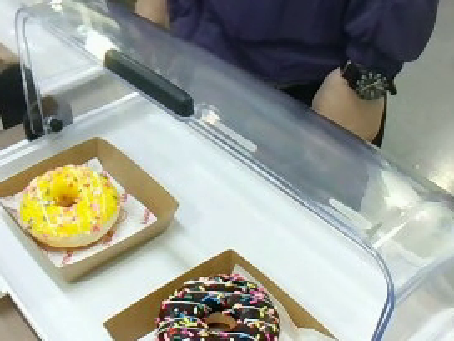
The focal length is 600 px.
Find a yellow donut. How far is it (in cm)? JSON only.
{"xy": [70, 204], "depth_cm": 56.0}
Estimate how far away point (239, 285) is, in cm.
45.5
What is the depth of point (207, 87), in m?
0.397
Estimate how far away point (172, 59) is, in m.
0.432
